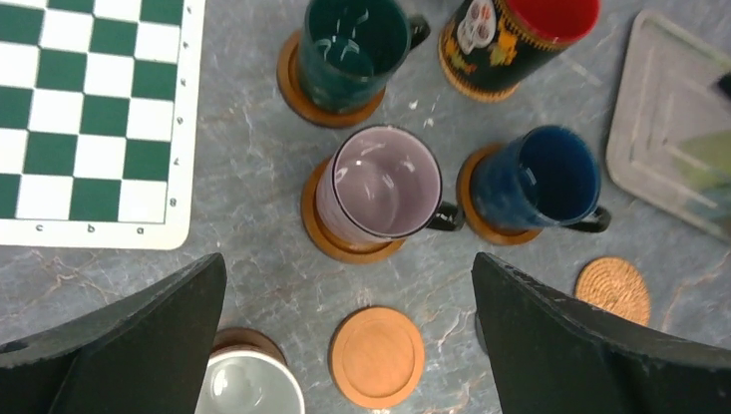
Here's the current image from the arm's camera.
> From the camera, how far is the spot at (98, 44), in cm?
37.2
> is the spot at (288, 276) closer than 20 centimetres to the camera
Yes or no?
No.
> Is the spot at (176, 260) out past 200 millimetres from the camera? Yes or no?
Yes.
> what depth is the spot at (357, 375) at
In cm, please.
38.4
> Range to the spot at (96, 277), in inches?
13.5
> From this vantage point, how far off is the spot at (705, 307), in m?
0.522
